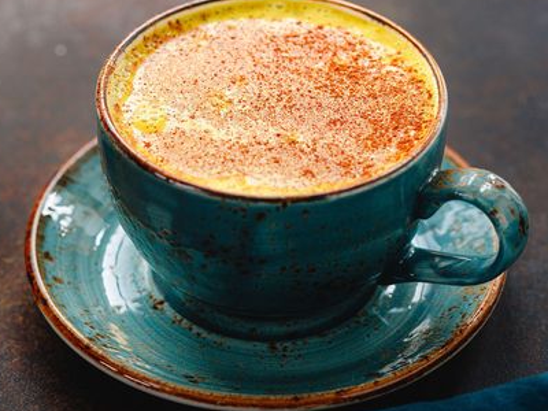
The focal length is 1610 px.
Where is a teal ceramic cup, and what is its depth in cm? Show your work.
Position in the image: (297, 234)
Endpoints: (121, 222), (524, 239)
Size in the image = sqrt((524 - 121)^2 + (239 - 222)^2) = 403 px
Physical size: about 11.6 cm
Distance from the camera = focal length * physical size / size in the image = 1610 * 11.6 / 403 = 46.3 cm
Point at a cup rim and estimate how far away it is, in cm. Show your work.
Position in the image: (244, 196)
Endpoints: (96, 95), (447, 100)
Size in the image = sqrt((447 - 96)^2 + (100 - 95)^2) = 351 px
Physical size: about 10.3 cm
Distance from the camera = focal length * physical size / size in the image = 1610 * 10.3 / 351 = 47.2 cm
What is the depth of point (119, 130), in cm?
47.1
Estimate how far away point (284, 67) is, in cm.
49.9
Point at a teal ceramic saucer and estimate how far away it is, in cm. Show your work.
Position in the image: (219, 363)
Endpoints: (30, 281), (462, 343)
Size in the image = sqrt((462 - 30)^2 + (343 - 281)^2) = 436 px
Physical size: about 13.2 cm
Distance from the camera = focal length * physical size / size in the image = 1610 * 13.2 / 436 = 48.7 cm
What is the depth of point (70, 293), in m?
0.501
